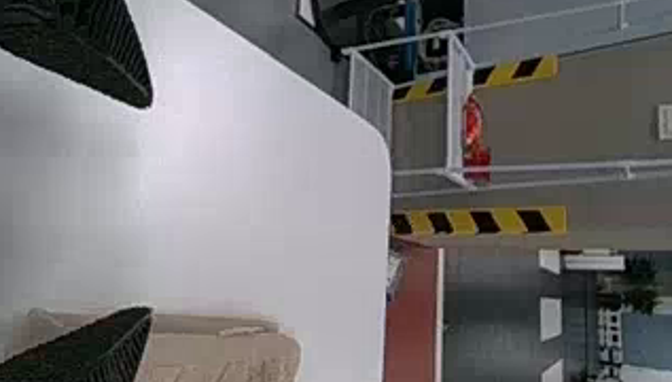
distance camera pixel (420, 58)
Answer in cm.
Around 222.0 cm

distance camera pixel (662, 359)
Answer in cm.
Around 1168.2 cm

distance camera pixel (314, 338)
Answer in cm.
Around 32.5 cm

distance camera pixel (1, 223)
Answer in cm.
Around 16.6 cm

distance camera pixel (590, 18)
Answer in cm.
Around 182.7 cm

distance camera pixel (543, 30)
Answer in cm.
Around 191.2 cm

